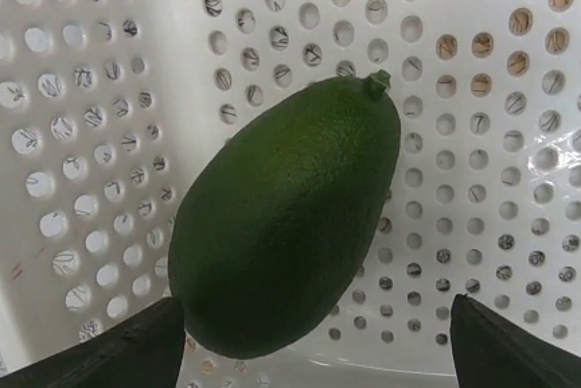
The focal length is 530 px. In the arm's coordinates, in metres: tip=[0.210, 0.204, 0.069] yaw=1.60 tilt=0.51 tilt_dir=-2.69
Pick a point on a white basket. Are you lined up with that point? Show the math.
White basket: pixel (81, 55)
Spot straight below the gripper: (320, 304)
Offset right in the picture ~ -0.071 m
Offset up in the picture ~ 0.066 m
Picture right, in the arm's axes = (cos(yaw), sin(yaw)) = (cos(1.60), sin(1.60)) = (-0.029, 1.000)
Picture up, in the arm's axes = (-sin(yaw), cos(yaw)) = (-1.000, -0.029)
Move = offset right * picture right + offset up * picture up = -0.071 * (-0.029, 1.000) + 0.066 * (-1.000, -0.029) = (-0.064, -0.073) m
Goal = tip + move = (0.210, 0.204) + (-0.064, -0.073) = (0.146, 0.131) m
Distance to move = sqrt((-0.064)**2 + (-0.073)**2) = 0.097 m
Lined up (within 0.02 m)? 0.097 >= 0.02, so no
